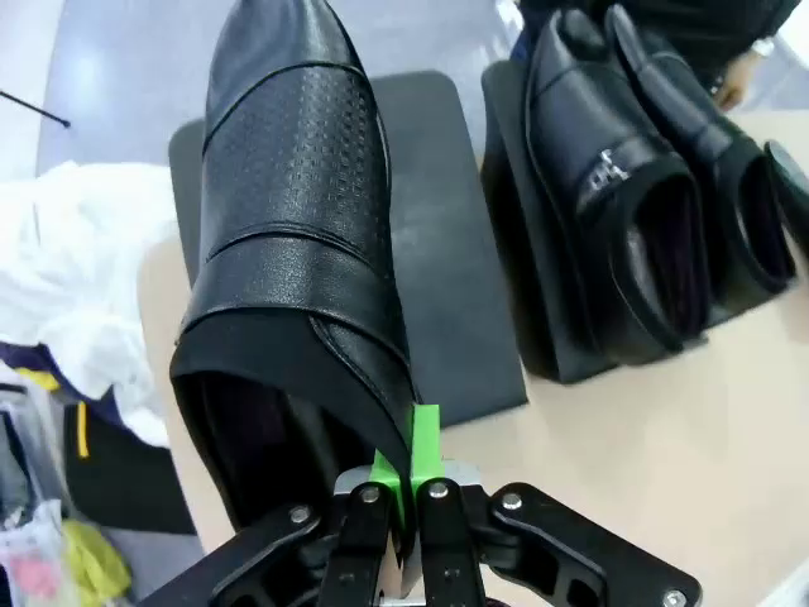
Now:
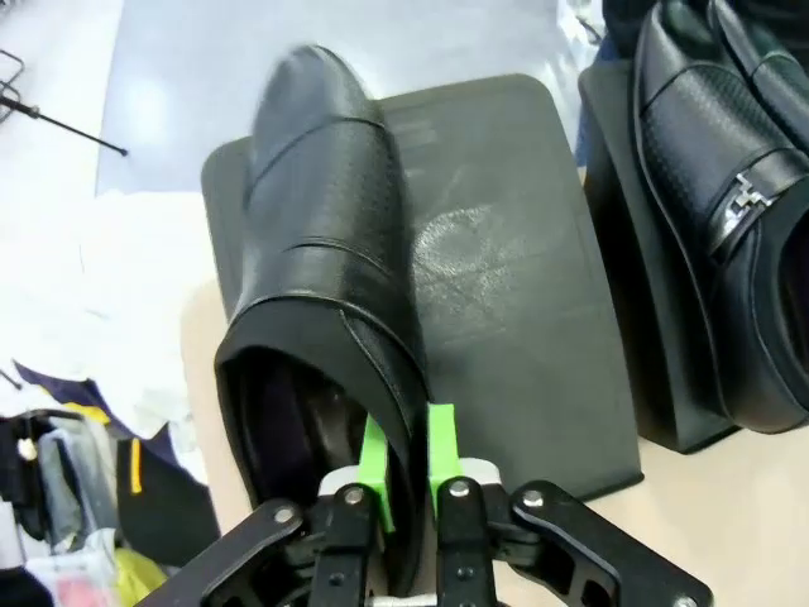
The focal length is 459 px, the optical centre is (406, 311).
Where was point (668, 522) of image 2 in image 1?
[562, 451]
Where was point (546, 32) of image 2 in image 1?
[483, 15]
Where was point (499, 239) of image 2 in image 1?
[406, 204]
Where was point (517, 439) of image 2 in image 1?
[420, 364]
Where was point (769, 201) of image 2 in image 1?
[626, 176]
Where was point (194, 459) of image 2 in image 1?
[138, 418]
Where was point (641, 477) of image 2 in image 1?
[526, 401]
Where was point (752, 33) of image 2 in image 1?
[643, 37]
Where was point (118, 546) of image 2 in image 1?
[64, 517]
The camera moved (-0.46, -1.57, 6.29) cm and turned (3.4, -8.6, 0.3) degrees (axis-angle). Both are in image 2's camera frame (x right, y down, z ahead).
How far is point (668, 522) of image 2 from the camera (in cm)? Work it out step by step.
Match in image 1: (562, 451)
Lens distortion: too large to triangulate
Depth by eye ≈ 28.1 cm
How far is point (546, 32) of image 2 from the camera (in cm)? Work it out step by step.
Match in image 1: (483, 15)
Lens distortion: too large to triangulate
Depth by eye ≈ 138.2 cm
